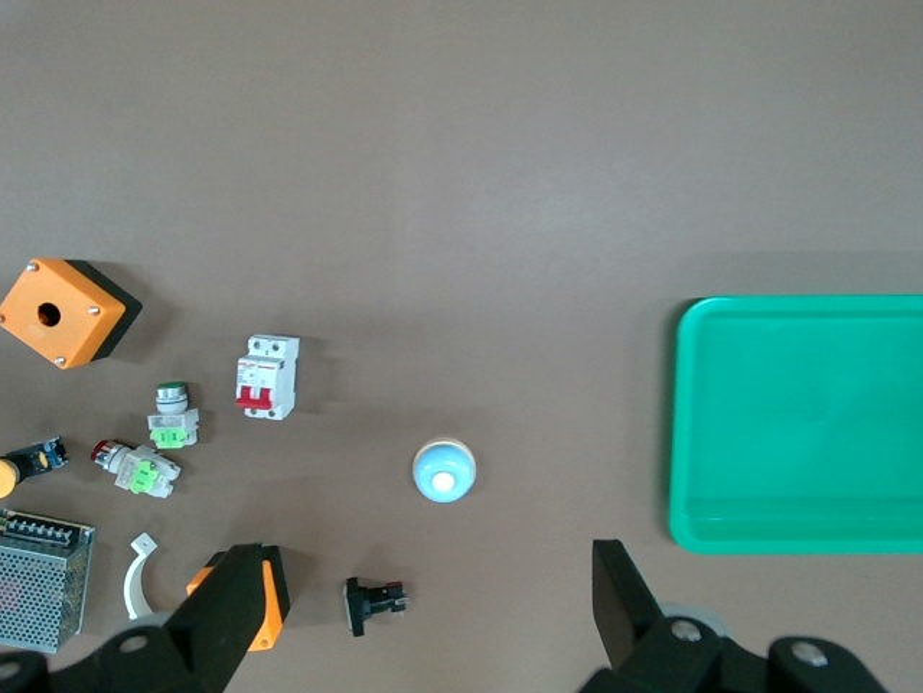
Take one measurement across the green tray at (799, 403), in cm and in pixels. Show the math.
Actual size ≈ 26.5 cm
Edges: (796, 296), (796, 552)
Apparent size = 552 - 296 = 256 px
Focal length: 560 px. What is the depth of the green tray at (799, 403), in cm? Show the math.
Distance = focal length × actual size / apparent size = 560 × 26.5 / 256 = 58.0 cm
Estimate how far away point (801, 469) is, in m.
0.58
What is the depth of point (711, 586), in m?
0.60
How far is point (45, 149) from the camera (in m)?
0.54
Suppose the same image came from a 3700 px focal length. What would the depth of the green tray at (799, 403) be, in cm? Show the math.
Distance = focal length × actual size / apparent size = 3700 × 26.5 / 256 = 383.0 cm
